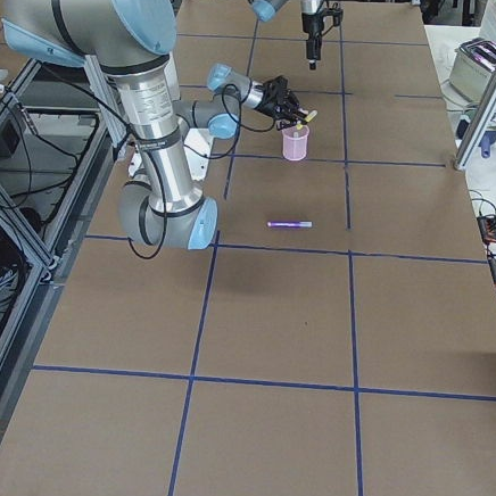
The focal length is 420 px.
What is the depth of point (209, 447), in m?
0.934
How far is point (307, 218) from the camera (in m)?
1.316
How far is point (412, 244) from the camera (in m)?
1.265
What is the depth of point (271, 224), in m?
1.296
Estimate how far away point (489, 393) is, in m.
1.003
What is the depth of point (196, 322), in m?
1.112
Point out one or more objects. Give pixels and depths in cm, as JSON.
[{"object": "purple highlighter pen", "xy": [273, 223], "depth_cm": 129.3}, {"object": "purple handled pan", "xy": [492, 135], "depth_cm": 161.4}, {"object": "silver white toaster", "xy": [474, 62], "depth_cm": 174.4}]
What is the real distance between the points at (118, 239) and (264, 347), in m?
0.560
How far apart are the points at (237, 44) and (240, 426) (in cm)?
167.2
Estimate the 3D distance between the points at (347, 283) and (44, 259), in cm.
165.7
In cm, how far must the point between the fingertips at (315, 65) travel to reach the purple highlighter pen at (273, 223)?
63.8
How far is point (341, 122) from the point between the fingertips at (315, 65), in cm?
22.4
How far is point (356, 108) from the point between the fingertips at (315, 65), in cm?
25.0
